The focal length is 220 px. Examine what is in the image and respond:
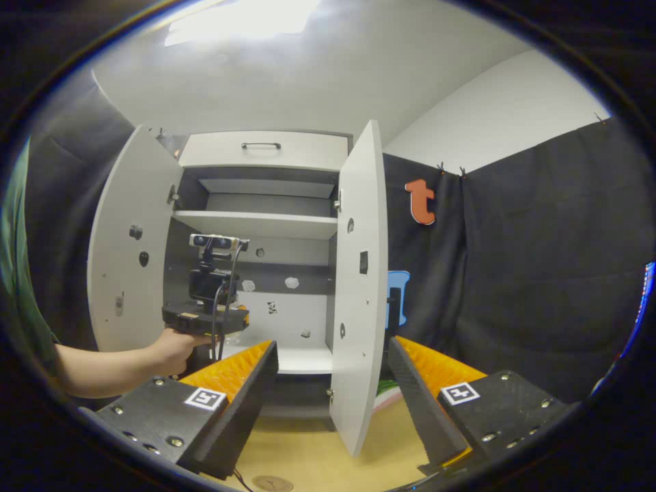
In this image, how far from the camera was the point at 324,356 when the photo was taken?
0.62 metres

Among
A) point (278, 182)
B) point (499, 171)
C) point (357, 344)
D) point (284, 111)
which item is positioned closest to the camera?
point (357, 344)

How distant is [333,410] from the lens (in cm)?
42.8

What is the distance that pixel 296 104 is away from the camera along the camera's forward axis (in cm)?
189.4

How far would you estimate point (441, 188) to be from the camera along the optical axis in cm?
111.1

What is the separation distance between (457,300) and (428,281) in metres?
0.24

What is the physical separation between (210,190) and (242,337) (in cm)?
63.8

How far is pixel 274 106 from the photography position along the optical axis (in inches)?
74.59

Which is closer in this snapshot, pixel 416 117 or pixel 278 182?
pixel 278 182

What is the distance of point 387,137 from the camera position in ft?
8.32

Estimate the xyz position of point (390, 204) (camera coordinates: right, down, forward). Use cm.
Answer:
(30.2, -22.8, 101.0)

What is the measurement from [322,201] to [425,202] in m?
0.58

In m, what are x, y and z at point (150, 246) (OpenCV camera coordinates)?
(-0.418, -0.003, 0.391)

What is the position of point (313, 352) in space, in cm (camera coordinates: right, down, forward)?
(-4.8, 41.0, 66.5)

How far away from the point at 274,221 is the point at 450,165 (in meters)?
1.60

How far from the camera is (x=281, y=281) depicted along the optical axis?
0.77 metres

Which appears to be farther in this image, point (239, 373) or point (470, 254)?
point (470, 254)

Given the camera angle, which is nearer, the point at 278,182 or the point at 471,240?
the point at 278,182

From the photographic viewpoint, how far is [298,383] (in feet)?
2.47

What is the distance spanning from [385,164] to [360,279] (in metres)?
0.93

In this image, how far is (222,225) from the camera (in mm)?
618

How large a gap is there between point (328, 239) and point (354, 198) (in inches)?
14.59

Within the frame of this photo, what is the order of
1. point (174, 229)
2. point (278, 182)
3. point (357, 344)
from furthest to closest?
point (278, 182) > point (174, 229) > point (357, 344)
